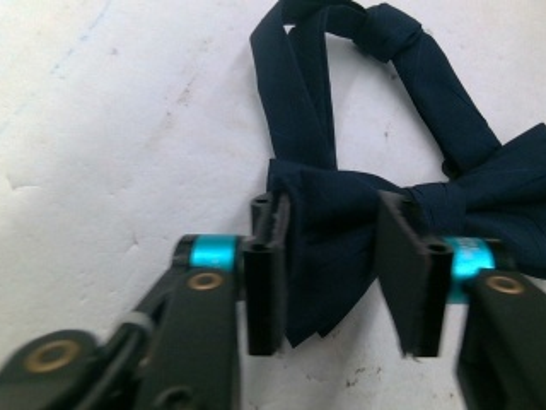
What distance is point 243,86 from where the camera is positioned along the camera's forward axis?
0.431 feet

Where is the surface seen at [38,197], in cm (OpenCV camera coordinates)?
(-6.7, -0.2, 11.0)

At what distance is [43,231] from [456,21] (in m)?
0.178

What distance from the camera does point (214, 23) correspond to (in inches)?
5.40

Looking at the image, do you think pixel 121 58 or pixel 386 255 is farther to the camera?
pixel 121 58

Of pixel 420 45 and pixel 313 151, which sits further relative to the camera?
pixel 420 45

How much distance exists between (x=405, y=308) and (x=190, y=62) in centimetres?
10.6

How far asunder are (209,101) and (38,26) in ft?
0.197

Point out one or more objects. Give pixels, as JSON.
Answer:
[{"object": "bow tie", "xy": [335, 231]}]

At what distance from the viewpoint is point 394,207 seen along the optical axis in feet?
0.284

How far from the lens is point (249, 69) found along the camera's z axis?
0.134 metres

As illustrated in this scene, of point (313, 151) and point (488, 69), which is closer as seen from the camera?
point (313, 151)

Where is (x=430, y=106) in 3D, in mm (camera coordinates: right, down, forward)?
(59, -37, 135)

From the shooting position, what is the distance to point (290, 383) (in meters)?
0.105

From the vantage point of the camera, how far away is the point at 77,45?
0.413ft

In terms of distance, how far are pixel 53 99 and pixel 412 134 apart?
0.122m

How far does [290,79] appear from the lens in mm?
104

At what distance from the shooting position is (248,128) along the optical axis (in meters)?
0.127
